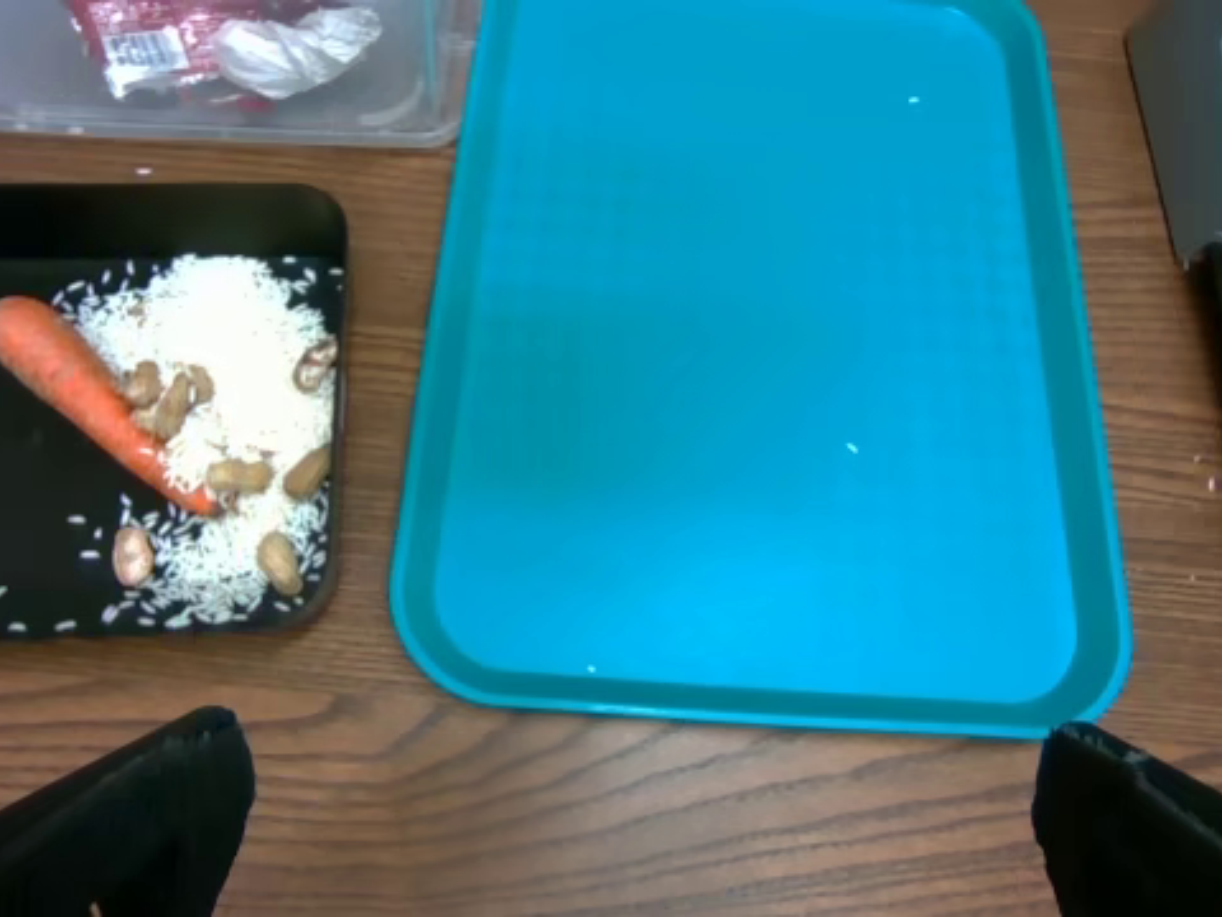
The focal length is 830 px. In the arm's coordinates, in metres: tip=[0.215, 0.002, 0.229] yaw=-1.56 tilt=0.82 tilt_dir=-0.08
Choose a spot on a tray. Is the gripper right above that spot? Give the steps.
Tray: at (759, 500)
Spot straight below the gripper: (575, 766)
Gap right in the picture ≈ 0.074 m
Gap up in the picture ≈ 0.109 m
Picture right, in the arm's axes = (cos(yaw), sin(yaw)) = (cos(-1.56), sin(-1.56)) = (0.011, -1.000)
Picture up, in the arm's axes = (-sin(yaw), cos(yaw)) = (1.000, 0.011)
Move = gap right × picture right + gap up × picture up = 0.074 × (0.011, -1.000) + 0.109 × (1.000, 0.011) = (0.110, -0.073) m
Goal = tip + move = (0.215, 0.002) + (0.110, -0.073) = (0.325, -0.071) m
Length of the move = √(0.110² + (-0.073)²) = 0.132 m
Lined up (within 0.02 m)? 0.132 ≥ 0.02, so no
